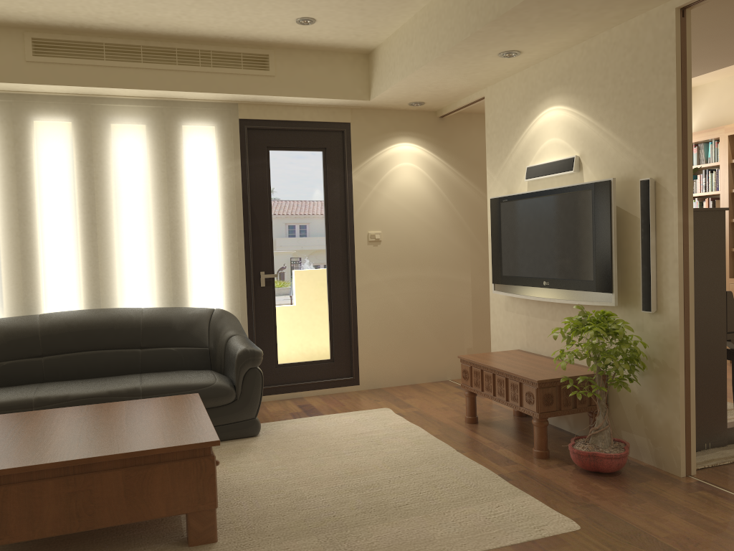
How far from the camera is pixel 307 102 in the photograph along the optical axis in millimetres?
5543

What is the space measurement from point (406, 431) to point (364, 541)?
1702 millimetres

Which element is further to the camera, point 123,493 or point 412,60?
point 412,60

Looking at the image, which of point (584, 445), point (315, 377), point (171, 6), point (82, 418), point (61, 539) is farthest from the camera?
point (315, 377)

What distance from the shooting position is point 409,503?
3287mm

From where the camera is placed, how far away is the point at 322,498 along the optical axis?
3.39 m

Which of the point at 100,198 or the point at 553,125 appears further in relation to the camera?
the point at 100,198

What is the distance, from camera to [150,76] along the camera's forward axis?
4918mm

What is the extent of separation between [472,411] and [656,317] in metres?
1.59

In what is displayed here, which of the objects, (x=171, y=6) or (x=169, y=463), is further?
(x=171, y=6)

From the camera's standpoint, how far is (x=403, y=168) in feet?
19.7

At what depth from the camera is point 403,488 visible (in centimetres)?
348

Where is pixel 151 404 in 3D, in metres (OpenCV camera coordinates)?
(-1.23, 0.73, 3.62)

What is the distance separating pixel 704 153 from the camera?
6.88 meters

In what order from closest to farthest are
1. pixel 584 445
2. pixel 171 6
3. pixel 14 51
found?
pixel 584 445 → pixel 171 6 → pixel 14 51

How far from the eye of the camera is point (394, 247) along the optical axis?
5989mm

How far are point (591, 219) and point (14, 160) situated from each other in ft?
13.9

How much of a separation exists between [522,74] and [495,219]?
1.09 meters

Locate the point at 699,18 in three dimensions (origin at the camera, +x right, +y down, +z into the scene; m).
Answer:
(1.95, -1.50, 3.72)

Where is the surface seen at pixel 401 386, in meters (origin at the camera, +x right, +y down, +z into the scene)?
(0.33, 1.05, 6.03)

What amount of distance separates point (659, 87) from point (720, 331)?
1.54m

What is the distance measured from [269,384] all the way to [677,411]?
11.0ft

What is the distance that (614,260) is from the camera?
3.77 meters
